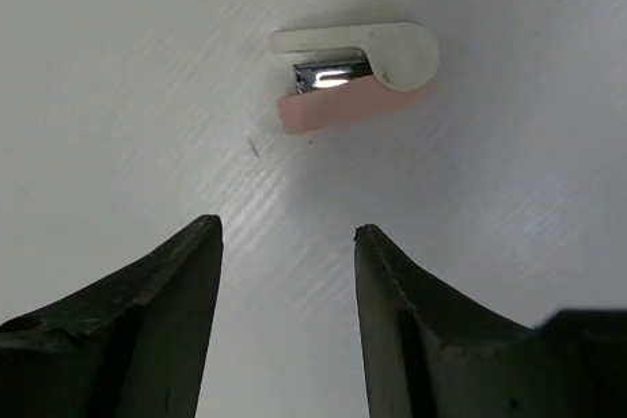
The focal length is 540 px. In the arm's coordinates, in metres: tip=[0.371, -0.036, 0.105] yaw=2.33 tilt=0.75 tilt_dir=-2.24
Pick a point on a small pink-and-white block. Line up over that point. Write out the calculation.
Small pink-and-white block: at (354, 75)
Where the gripper would land: (320, 183)
Gap right in the image ≈ 0.016 m
Gap up in the image ≈ 0.047 m
Image right, in the arm's axes = (cos(yaw), sin(yaw)) = (cos(2.33), sin(2.33)) = (-0.688, 0.725)
Image up, in the arm's axes = (-sin(yaw), cos(yaw)) = (-0.725, -0.688)
Move = gap right * image right + gap up * image up = 0.016 * (-0.688, 0.725) + 0.047 * (-0.725, -0.688) = (-0.045, -0.021) m
Target = tip + move = (0.371, -0.036) + (-0.045, -0.021) = (0.326, -0.057) m
Distance to move = sqrt((-0.045)^2 + (-0.021)^2) = 0.050 m
Lined up before moving (within 0.02 m)? 0.050 >= 0.02, so no
